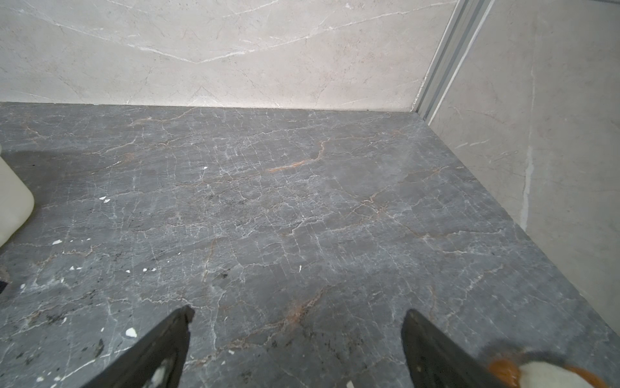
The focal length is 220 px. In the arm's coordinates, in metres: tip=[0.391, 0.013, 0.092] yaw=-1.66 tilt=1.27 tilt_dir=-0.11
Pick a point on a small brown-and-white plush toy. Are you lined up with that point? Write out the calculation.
Small brown-and-white plush toy: at (534, 375)
Spot straight below the gripper: (295, 363)
Offset right in the picture ≈ 0.154 m
Offset up in the picture ≈ -0.006 m
Picture right, in the arm's axes = (cos(yaw), sin(yaw)) = (cos(-1.66), sin(-1.66)) = (-0.089, -0.996)
Picture up, in the arm's axes = (-sin(yaw), cos(yaw)) = (0.996, -0.089)
Move = offset right · picture right + offset up · picture up = 0.154 · (-0.089, -0.996) + (-0.006) · (0.996, -0.089) = (-0.020, -0.153) m
Target = tip + move = (0.391, 0.013) + (-0.020, -0.153) = (0.371, -0.140) m
Length of the move = √((-0.020)² + (-0.153)²) = 0.154 m
Lined up (within 0.02 m)? 0.154 ≥ 0.02, so no
